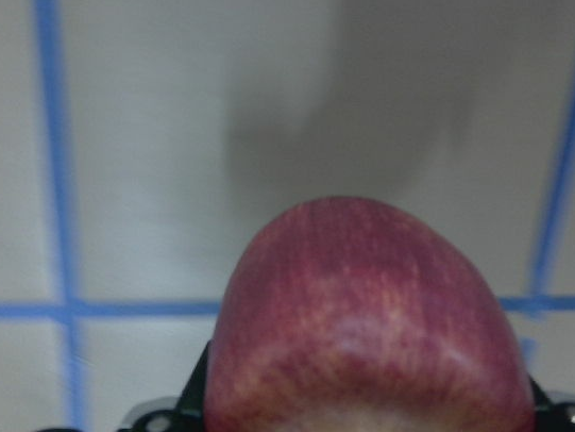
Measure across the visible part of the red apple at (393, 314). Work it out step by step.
Actual size ≈ 7.5 cm
Edge pixels: (219, 314), (504, 314)
Size in the image = 504 - 219 = 285 px
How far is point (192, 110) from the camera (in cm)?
22.9
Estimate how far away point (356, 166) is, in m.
0.244
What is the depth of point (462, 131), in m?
0.243
